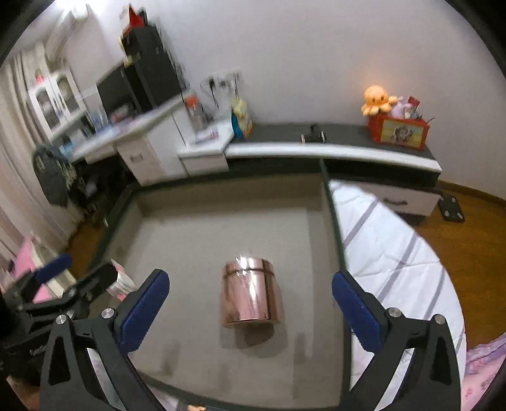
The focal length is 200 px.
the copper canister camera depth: 13.6 cm
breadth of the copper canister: 4.5 cm
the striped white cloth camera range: 15.5 cm
